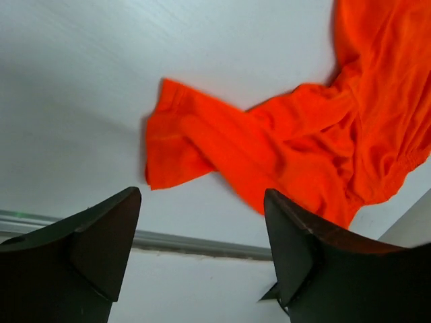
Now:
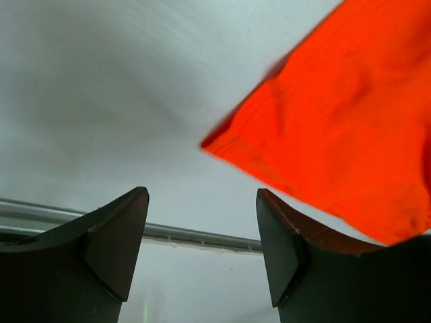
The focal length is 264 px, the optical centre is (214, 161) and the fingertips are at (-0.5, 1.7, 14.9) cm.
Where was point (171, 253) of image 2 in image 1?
[155, 263]
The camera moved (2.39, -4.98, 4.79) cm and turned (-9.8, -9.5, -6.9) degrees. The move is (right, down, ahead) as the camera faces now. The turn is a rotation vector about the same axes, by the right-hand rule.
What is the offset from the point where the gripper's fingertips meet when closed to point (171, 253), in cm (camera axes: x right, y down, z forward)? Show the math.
Match in image 1: (155, 263)
Lens distortion: small
Corrected for the turn = (155, 263) rotated by (9.8, 9.5, 6.9) degrees = (193, 207)
Shift in y = 207 - 253 = -46 px
Pixels from centre = 207 - 161 = 46 px
Depth = (focal length · move down - pixels from centre · move ahead) / shift = (264 · (-4.98) - 46 · 4.79) / (-46) = (-1314.72 - 220.34) / (-46) = -1535.06 / (-46) = 33.4 cm
Right of the camera = (x - centre x) · depth / focal length = (171 - 214) · 33.4 / 264 = -5.4 cm
Down from the camera = (y - centre y) · depth / focal length = (253 - 161) · 33.4 / 264 = 11.6 cm
From the fingertips = (right, down, depth) - fingertips = (-5.4, 11.6, 33.4) - (-0.5, 1.7, 14.9) = (-4.9, 9.9, 18.5) cm
Would the fingertips close on that exact spot? no
